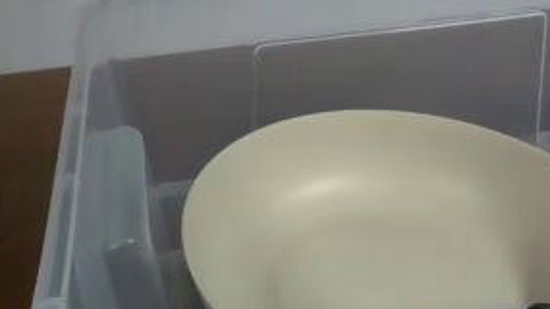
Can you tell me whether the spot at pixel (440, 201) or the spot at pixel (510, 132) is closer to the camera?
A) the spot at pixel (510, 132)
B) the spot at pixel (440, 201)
B

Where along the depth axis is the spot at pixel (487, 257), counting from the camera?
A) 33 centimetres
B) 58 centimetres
A

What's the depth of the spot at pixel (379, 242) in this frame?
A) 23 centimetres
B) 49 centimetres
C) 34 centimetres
C

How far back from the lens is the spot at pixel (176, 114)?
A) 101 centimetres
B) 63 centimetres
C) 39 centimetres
C

